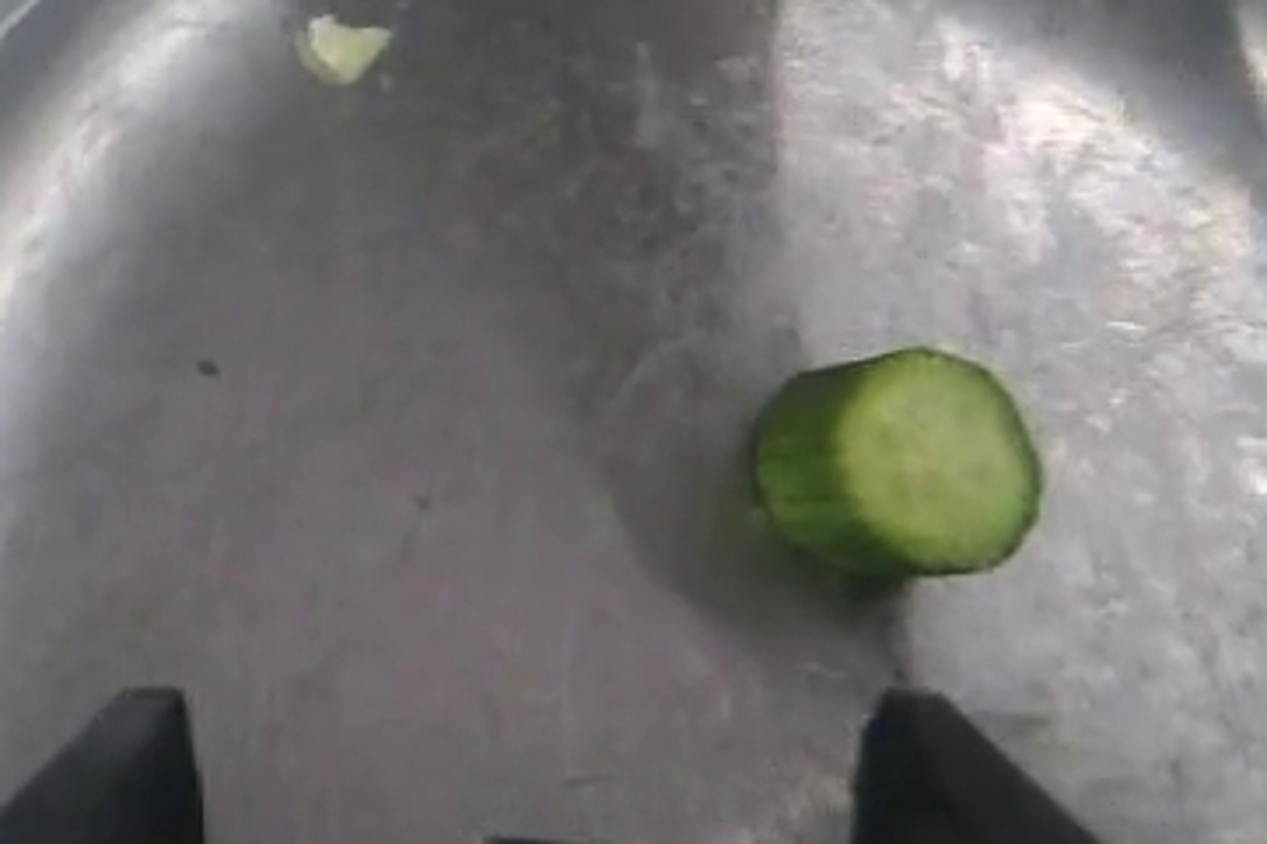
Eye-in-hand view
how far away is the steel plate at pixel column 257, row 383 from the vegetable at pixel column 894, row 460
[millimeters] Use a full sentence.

The distance of the vegetable at pixel column 894, row 460 from the steel plate at pixel column 257, row 383 is about 75 mm.

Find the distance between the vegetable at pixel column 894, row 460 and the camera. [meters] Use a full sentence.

The camera is separated from the vegetable at pixel column 894, row 460 by 0.202 m.

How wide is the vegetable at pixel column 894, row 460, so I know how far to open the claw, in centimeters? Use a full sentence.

A grasp on the vegetable at pixel column 894, row 460 requires a jaw opening of about 3.4 cm.

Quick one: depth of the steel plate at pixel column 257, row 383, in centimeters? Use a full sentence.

The range from the camera to the steel plate at pixel column 257, row 383 is 19.2 cm.

